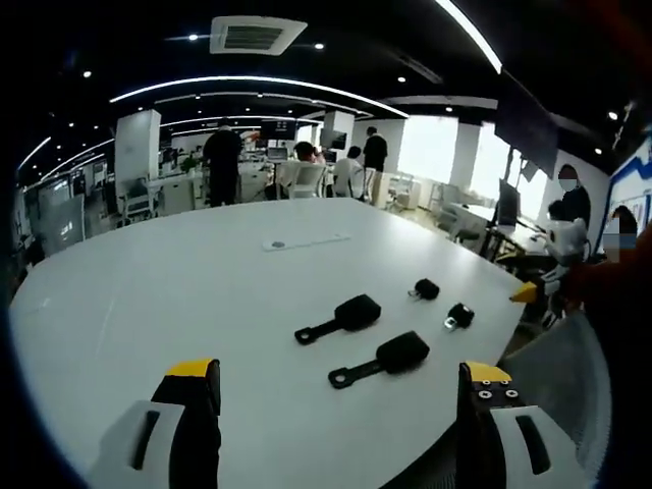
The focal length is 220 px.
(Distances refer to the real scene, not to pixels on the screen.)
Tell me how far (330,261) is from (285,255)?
0.127 metres

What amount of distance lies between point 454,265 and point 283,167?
2481mm

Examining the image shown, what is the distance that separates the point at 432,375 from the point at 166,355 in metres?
0.432

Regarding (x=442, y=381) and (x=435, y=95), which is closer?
(x=442, y=381)

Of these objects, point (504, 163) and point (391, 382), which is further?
point (504, 163)

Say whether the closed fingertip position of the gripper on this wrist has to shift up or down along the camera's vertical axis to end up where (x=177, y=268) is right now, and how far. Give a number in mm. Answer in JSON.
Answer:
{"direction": "up", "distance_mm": 36}

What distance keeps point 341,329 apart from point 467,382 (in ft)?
0.977

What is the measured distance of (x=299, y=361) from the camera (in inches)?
11.64

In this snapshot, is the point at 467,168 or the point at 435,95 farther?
the point at 467,168

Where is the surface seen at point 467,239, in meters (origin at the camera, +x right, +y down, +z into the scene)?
(1.447, -0.223, 2.102)

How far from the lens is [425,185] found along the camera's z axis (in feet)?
14.085

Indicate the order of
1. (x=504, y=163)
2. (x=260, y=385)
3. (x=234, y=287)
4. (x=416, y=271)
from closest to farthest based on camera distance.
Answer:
(x=260, y=385) → (x=234, y=287) → (x=416, y=271) → (x=504, y=163)

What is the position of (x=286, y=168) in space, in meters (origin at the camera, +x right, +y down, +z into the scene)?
(-0.626, -1.123, 2.441)

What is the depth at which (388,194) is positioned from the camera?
3960mm

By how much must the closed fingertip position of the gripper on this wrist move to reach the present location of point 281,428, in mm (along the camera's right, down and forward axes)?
(-71, 146, 81)

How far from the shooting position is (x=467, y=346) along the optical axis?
0.336 meters

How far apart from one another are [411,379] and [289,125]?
3624 millimetres

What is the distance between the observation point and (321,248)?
651 millimetres

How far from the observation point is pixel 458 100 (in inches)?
105.78

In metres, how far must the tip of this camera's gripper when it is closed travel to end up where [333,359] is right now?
0.212

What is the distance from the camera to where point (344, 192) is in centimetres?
313.0

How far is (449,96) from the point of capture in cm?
269.8

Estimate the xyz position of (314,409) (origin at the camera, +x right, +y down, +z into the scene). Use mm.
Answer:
(-30, 191, 228)

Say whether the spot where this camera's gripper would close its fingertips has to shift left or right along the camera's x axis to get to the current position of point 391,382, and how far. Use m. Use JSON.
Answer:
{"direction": "right", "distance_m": 0.076}

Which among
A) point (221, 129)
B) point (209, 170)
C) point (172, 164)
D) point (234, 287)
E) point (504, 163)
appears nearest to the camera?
point (234, 287)

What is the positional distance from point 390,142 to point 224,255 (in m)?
5.494

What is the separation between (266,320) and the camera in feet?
1.188
